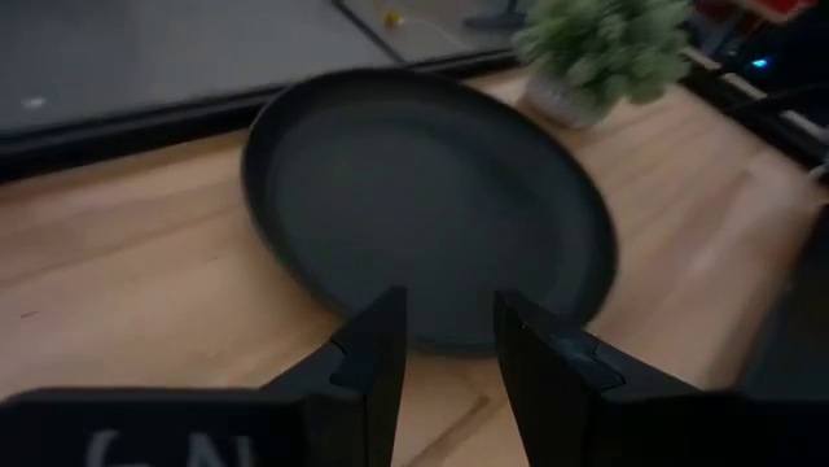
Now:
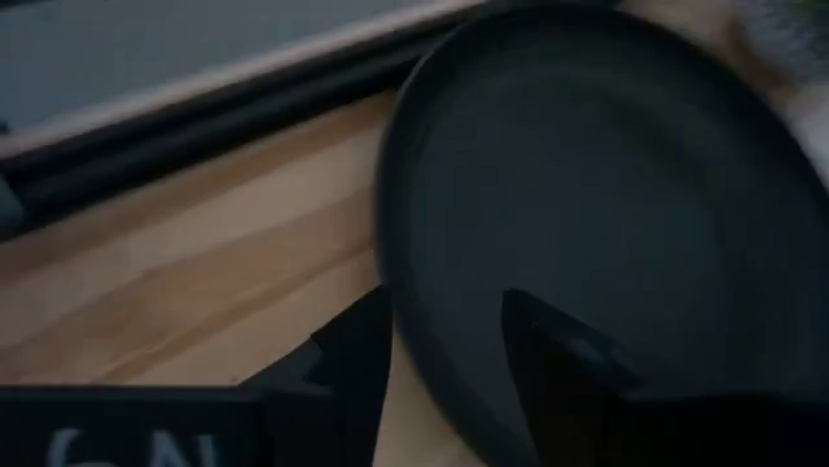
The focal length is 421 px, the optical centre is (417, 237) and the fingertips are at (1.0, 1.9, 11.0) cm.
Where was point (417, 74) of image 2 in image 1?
[268, 108]
